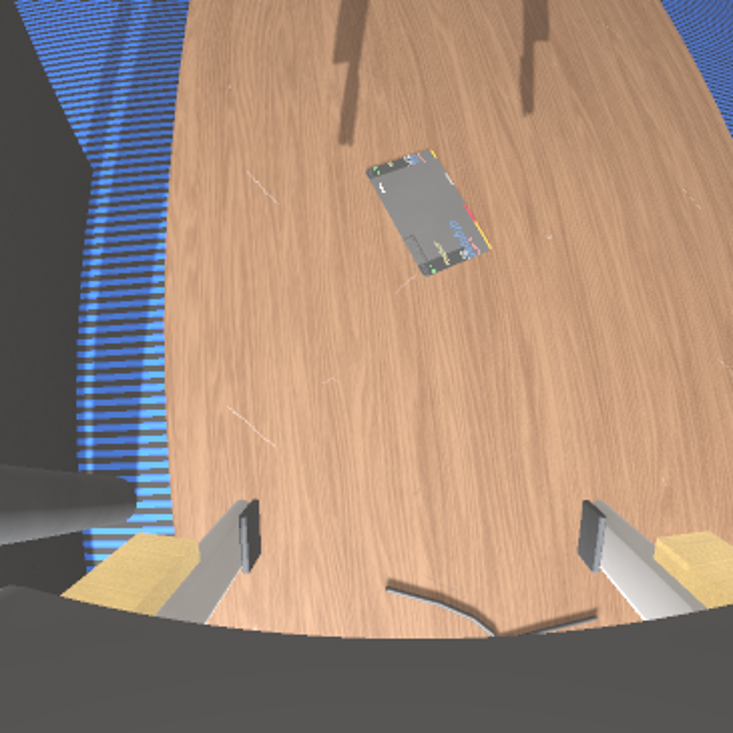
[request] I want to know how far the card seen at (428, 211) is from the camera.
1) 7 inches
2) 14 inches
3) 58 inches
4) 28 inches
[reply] 2
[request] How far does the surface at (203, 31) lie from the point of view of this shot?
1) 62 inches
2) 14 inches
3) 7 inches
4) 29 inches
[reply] 2
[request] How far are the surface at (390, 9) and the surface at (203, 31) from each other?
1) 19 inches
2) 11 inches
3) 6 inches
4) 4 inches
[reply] 3
